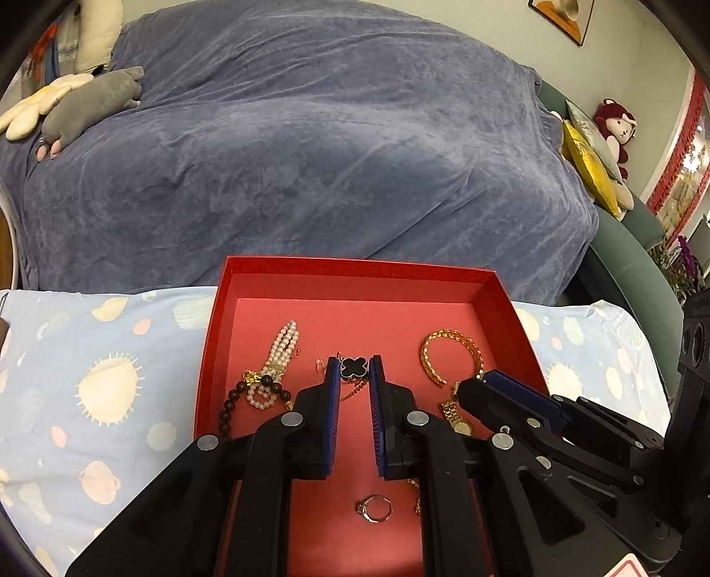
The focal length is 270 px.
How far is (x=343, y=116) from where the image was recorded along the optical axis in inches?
23.75

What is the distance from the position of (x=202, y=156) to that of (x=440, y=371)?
23.81 inches

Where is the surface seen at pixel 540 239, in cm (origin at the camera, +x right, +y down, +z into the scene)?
(60.4, -19.6, 74.4)

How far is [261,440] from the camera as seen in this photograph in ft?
0.23

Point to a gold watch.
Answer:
(457, 420)

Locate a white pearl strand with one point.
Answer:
(281,344)

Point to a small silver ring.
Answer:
[375,508]

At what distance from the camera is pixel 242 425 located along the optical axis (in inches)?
6.41

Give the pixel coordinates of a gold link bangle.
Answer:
(451,355)

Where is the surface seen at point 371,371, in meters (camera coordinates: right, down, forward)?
(0.006, 0.030, 0.111)

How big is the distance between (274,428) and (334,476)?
0.12 meters

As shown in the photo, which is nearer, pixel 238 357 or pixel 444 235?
pixel 238 357

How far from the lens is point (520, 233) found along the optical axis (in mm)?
718

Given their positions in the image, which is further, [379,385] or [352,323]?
[352,323]

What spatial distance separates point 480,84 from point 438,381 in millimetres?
1228

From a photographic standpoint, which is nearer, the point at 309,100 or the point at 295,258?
the point at 295,258

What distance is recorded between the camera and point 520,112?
2.795 feet

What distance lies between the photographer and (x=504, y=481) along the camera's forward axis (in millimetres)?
50

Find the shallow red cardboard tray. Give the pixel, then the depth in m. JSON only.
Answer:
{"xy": [213, 337], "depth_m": 0.158}

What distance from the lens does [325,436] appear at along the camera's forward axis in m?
0.07

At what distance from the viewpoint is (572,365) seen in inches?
10.28

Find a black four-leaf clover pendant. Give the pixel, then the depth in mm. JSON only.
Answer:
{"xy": [354, 367], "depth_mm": 129}

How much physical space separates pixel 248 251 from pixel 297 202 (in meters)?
0.17
